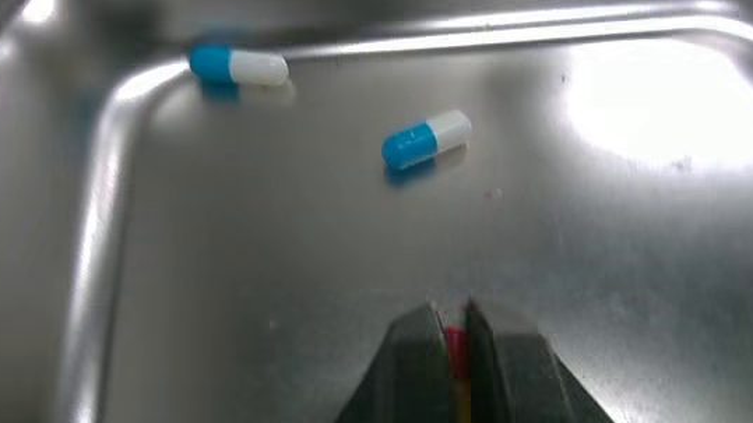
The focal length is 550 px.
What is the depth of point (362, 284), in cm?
10.8
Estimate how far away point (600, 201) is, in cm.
11.4
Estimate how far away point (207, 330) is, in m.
0.104
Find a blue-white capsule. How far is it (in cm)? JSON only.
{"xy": [442, 133], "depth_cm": 11.7}
